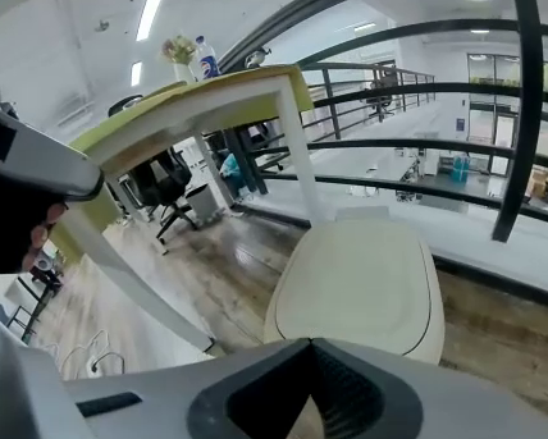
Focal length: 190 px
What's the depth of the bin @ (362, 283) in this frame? The bin @ (362, 283) is at a depth of 0.211 meters.
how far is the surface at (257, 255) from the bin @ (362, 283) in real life From the bin @ (362, 283) to the surface at (257, 255) it is 0.864 meters.
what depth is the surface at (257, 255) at The distance between the lens and the surface at (257, 255) is 1.044 meters.
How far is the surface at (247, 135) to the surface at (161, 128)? The distance separating the surface at (247, 135) and the surface at (161, 128) is roughly 1.027 meters.
